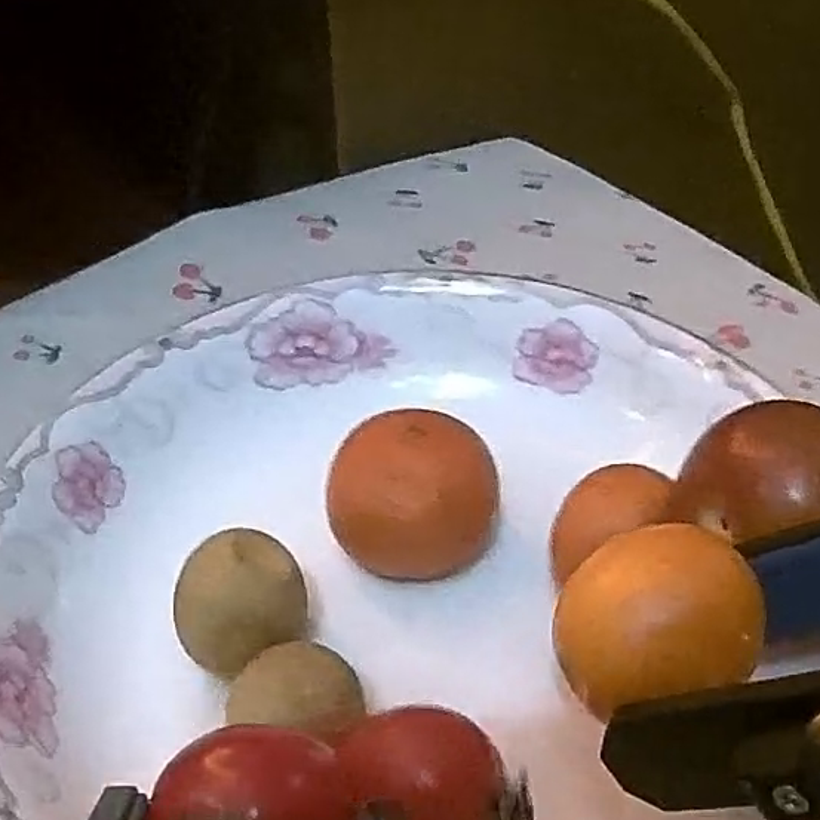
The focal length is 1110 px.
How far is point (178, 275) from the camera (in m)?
0.313
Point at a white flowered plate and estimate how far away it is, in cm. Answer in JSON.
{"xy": [74, 690], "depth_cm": 20.7}
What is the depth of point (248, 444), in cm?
25.0
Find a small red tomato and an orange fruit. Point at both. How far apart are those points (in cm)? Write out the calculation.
Small red tomato: at (255, 817), depth ≈ 14.5 cm
Orange fruit: at (411, 482), depth ≈ 21.1 cm
Difference in the image plane ≈ 5.8 cm
Depth difference = 21.1 - 14.5 = 6.6 cm
Total distance = √(difference in the image plane² + depth difference²) = √(5.8² + 6.6²) = 8.8 cm
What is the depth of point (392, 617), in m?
0.221
